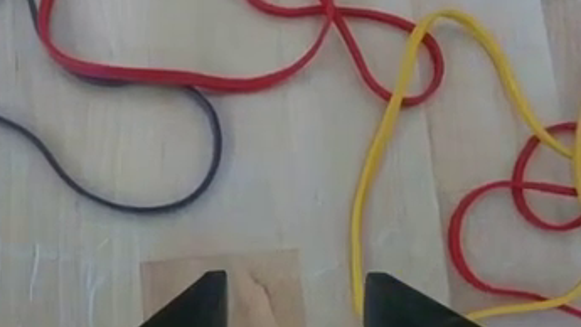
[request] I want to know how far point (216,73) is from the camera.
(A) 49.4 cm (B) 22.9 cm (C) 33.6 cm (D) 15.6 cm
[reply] (D) 15.6 cm
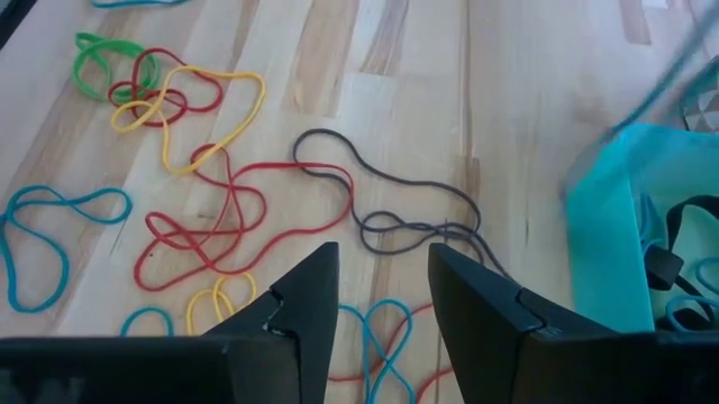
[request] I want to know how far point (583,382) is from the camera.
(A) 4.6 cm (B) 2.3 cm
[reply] (A) 4.6 cm
